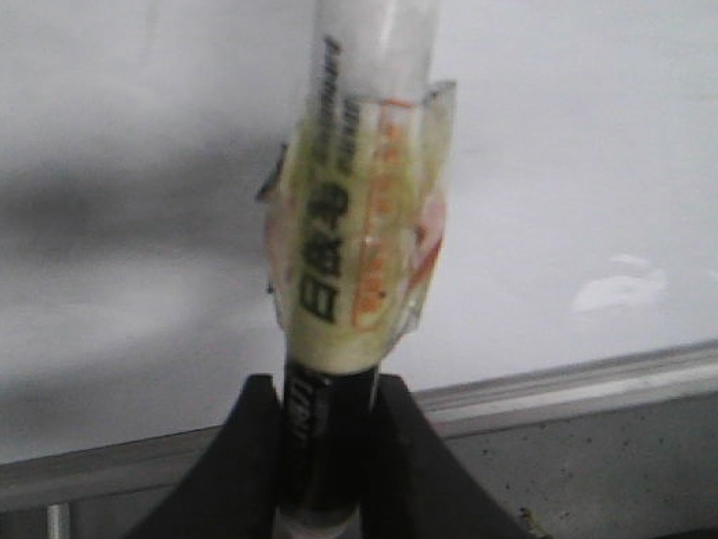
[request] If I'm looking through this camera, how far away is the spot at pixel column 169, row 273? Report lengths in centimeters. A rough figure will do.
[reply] 18 cm
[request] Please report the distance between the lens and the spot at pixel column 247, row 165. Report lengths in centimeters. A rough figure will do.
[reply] 16 cm
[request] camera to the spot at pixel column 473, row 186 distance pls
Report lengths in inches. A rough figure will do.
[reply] 7 in
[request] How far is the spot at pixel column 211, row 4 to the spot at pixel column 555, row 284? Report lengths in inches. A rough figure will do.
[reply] 5 in
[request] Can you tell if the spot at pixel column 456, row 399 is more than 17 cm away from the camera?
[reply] Yes
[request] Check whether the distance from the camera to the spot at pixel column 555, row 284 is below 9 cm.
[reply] No
